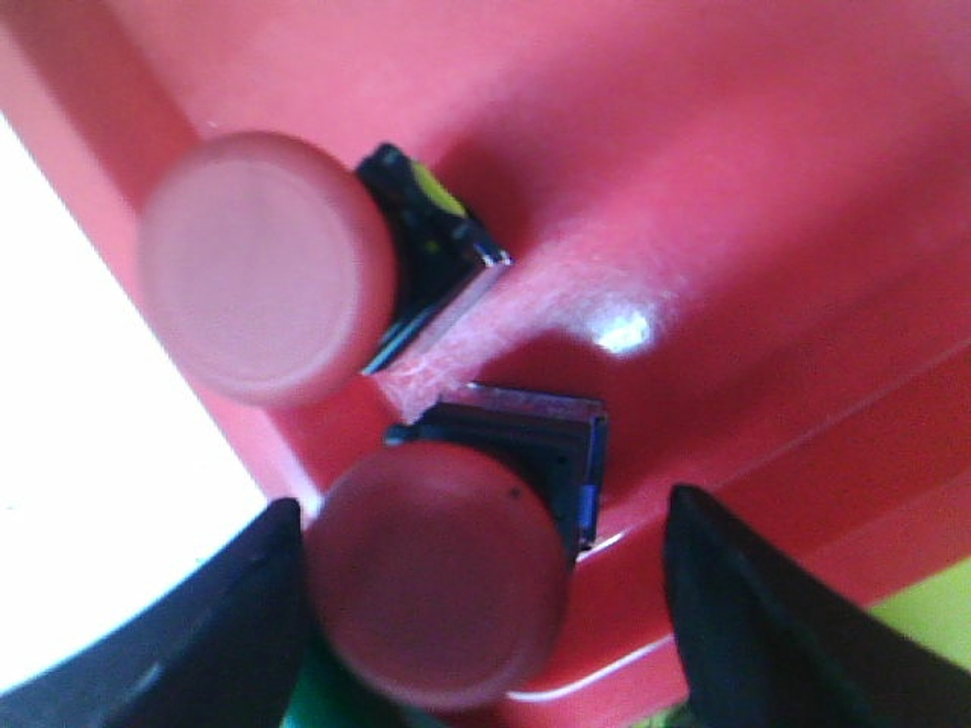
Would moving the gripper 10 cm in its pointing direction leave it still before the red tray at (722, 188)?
no
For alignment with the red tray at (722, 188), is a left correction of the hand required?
no
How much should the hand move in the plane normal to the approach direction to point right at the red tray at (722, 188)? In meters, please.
right by 0.046 m and up by 0.047 m
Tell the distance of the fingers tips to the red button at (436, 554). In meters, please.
~0.021 m
